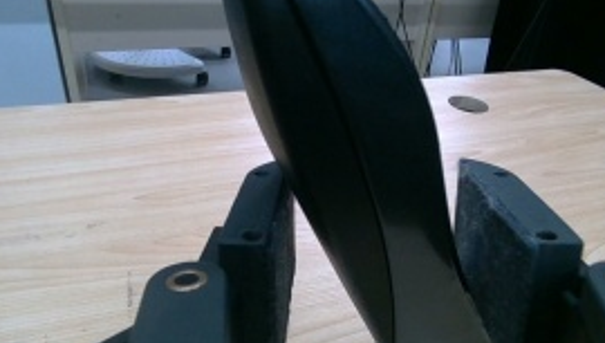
In the depth comparison of point 592,254 and point 500,14, the closer one is point 592,254.
The distance between the lens and point 142,36 is one hundred forty-four centimetres.
Point 209,84 is at a depth of one hundred ninety-eight centimetres.
The distance from the camera to point 50,50 is one hundred thirty-one centimetres.
